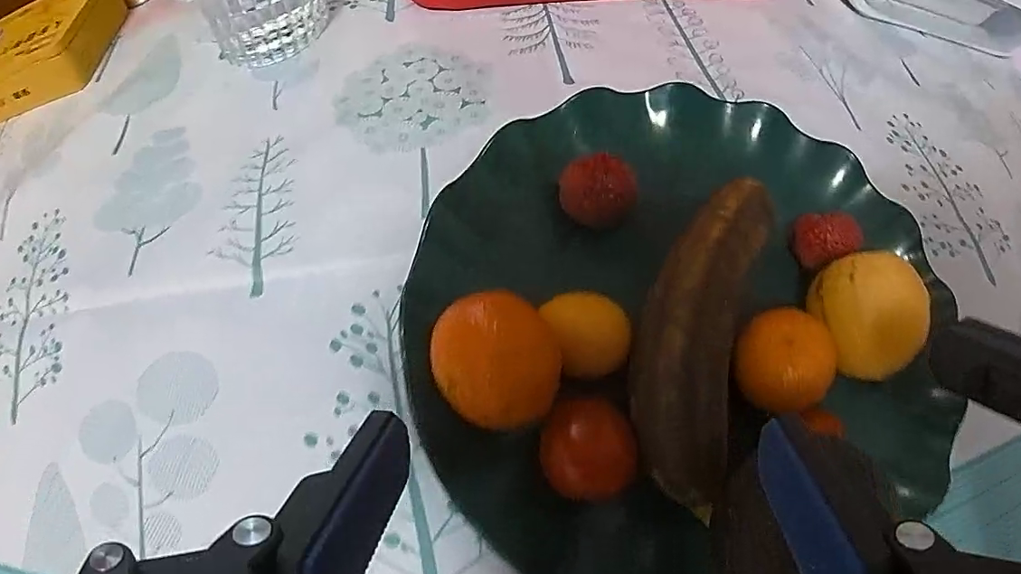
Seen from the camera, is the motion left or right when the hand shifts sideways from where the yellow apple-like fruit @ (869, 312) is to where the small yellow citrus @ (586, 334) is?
left

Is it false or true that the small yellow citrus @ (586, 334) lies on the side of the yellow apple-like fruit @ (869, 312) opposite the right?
true

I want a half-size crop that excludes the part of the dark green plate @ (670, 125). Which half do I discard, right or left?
right

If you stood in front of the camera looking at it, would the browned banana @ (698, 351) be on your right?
no

